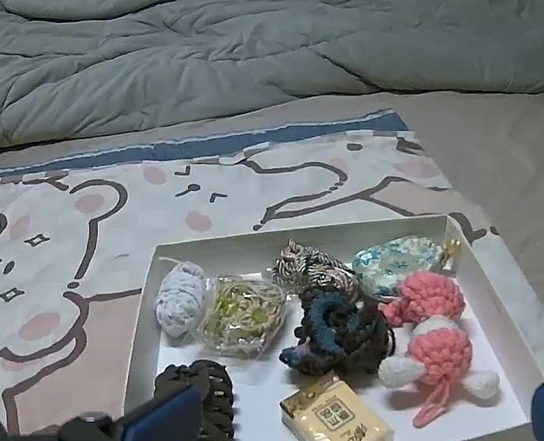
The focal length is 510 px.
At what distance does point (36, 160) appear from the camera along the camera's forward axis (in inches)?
33.49

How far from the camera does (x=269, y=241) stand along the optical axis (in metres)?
0.53

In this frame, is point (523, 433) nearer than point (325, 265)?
Yes

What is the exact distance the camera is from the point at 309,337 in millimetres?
400

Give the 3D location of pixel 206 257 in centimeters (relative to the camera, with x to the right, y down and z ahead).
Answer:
(-6.9, 3.8, 53.2)

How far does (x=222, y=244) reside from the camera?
1.737 feet

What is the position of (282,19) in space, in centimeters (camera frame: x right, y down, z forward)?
(0.9, -40.2, 97.1)

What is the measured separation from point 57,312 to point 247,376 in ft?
0.76

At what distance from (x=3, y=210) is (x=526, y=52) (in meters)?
1.03

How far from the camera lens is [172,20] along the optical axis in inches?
42.43

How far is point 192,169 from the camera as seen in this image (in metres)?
0.74

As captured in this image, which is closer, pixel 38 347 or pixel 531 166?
pixel 38 347

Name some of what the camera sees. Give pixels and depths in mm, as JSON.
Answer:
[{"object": "dark scrunchie", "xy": [336, 335], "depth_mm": 401}, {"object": "pink crochet doll", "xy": [433, 335], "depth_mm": 376}, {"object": "bear-print blanket", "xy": [17, 266], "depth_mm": 581}]

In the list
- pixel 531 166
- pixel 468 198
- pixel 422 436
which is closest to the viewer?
pixel 422 436

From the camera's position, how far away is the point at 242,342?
1.426ft

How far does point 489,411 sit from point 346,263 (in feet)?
0.75

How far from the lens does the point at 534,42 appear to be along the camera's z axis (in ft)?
3.17

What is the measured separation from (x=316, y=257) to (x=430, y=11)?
2.689 ft
